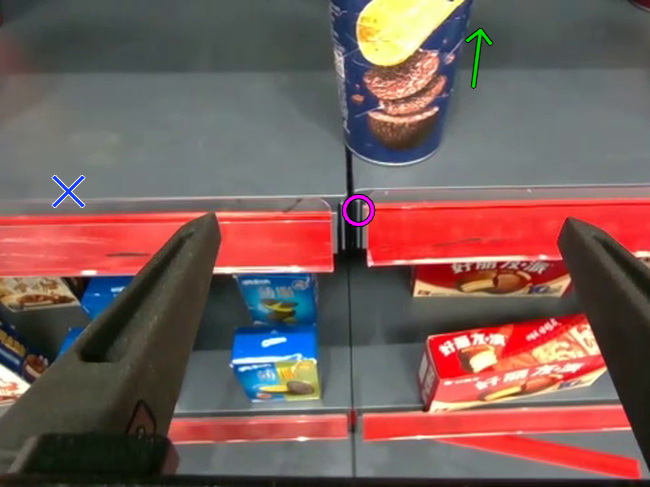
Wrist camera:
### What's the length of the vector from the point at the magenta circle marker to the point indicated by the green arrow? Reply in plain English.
The point at the magenta circle marker and the point indicated by the green arrow are 22.4 cm apart.

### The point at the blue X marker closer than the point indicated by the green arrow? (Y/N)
Y

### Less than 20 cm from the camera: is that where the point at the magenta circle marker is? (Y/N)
N

